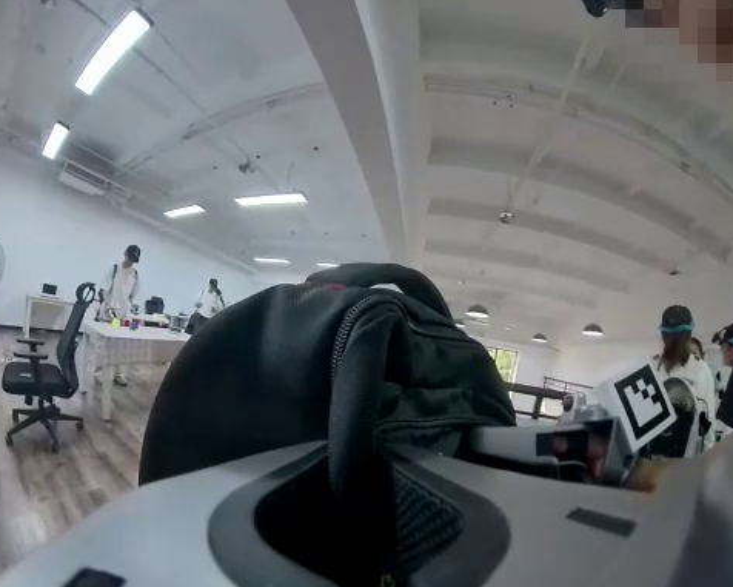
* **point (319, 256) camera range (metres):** 7.3
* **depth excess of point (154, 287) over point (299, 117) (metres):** 1.9
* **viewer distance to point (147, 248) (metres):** 4.2
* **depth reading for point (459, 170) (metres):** 3.2
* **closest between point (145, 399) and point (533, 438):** point (533, 438)
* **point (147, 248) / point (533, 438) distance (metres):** 6.8
